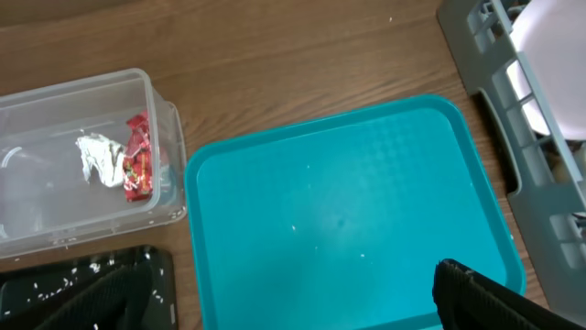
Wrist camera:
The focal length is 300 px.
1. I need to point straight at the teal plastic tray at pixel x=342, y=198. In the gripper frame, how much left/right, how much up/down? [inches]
right by 2.7 / down by 6.0
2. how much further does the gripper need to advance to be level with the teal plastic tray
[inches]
11.2
